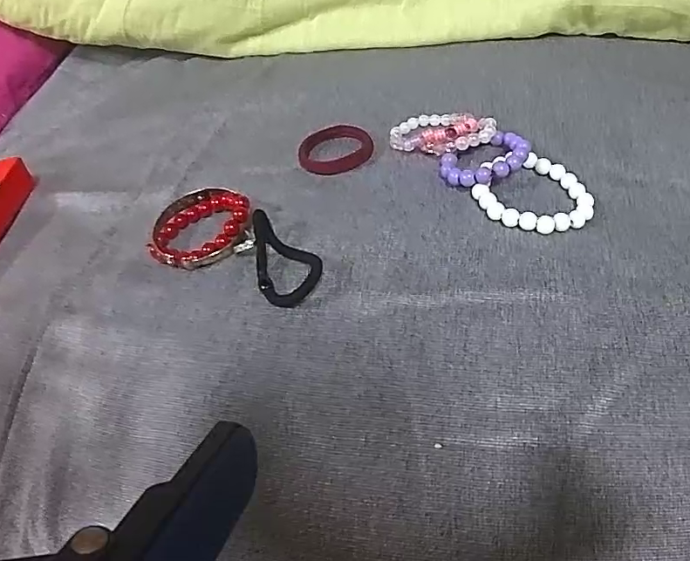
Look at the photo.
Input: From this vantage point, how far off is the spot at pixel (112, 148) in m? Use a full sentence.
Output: The distance from the camera to the spot at pixel (112, 148) is 0.433 m.
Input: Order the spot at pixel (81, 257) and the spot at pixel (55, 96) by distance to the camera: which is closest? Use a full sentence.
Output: Of the spot at pixel (81, 257) and the spot at pixel (55, 96), the one in front from the camera's view is the spot at pixel (81, 257).
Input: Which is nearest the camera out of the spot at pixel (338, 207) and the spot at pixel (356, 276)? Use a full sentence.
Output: Of the two, the spot at pixel (338, 207) and the spot at pixel (356, 276), the one nearest the camera is the spot at pixel (356, 276).
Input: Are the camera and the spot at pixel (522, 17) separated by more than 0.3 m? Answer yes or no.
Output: Yes
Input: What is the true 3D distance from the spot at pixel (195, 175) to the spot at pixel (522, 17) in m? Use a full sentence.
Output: The spot at pixel (522, 17) lies at a distance from the spot at pixel (195, 175) of about 0.306 m.
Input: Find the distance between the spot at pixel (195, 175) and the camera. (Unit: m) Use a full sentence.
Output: Judging by eye, the spot at pixel (195, 175) is 0.370 m from the camera.
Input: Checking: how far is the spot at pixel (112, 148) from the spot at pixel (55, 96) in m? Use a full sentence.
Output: The real-world distance between the spot at pixel (112, 148) and the spot at pixel (55, 96) is approximately 0.228 m.
